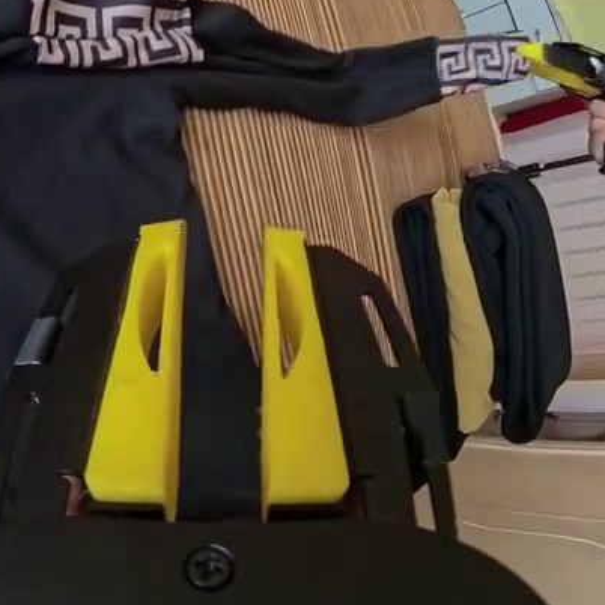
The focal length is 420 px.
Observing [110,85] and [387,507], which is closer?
[387,507]

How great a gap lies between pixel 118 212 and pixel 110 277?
0.351 ft

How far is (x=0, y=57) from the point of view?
13.6 cm

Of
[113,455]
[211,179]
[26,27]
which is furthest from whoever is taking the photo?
[211,179]

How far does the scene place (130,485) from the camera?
0.063 m

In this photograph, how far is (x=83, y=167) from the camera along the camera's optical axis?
17.5 centimetres

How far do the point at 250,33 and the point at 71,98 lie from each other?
141 mm

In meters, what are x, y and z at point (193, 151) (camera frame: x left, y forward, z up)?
(0.063, 0.230, 0.088)

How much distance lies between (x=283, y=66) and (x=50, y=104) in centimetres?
18.0

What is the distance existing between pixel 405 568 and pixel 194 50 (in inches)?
10.34

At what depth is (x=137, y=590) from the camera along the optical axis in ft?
0.151

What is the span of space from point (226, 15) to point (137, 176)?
0.134 m

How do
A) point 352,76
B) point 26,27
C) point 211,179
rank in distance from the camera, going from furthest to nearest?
point 352,76
point 211,179
point 26,27

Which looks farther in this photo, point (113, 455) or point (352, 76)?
point (352, 76)

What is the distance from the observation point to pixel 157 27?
0.659ft

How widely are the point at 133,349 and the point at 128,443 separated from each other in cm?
2.1

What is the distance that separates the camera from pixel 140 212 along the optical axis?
0.196 meters

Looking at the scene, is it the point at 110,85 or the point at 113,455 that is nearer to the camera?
the point at 113,455

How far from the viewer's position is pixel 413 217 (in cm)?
40.9

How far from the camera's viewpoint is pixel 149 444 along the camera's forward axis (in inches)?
2.71

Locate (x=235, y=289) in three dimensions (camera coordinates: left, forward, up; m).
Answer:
(0.039, 0.248, 0.007)

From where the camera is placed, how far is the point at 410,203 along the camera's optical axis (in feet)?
1.356

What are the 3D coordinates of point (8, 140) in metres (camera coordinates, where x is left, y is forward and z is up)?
(0.128, 0.146, 0.068)
